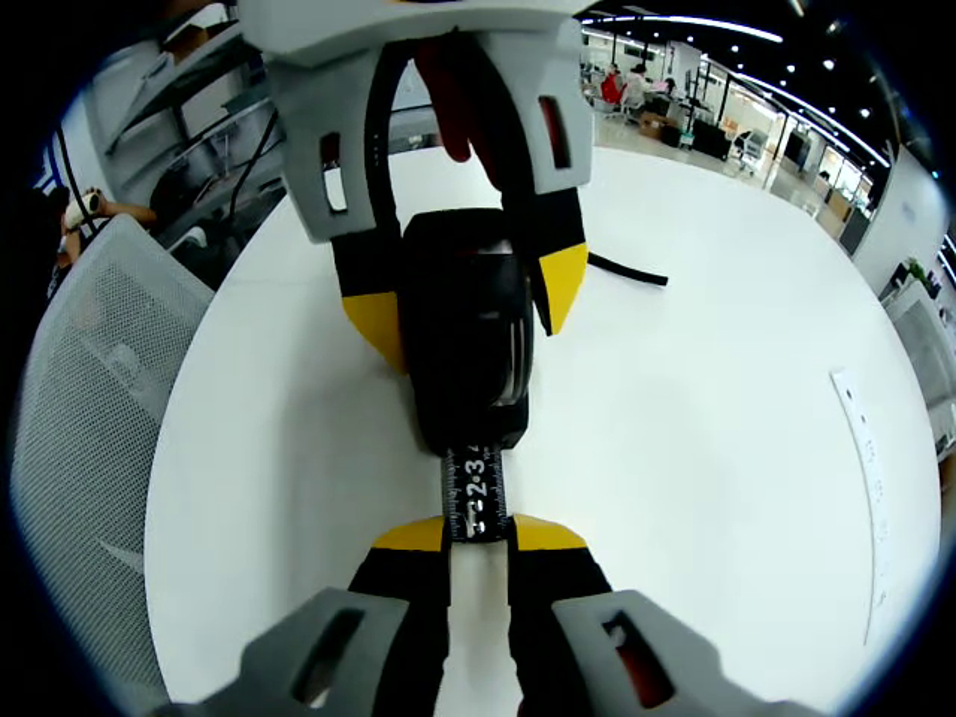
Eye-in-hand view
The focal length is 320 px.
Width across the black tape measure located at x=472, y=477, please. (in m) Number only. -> 0.024
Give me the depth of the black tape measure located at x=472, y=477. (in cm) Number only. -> 12.1
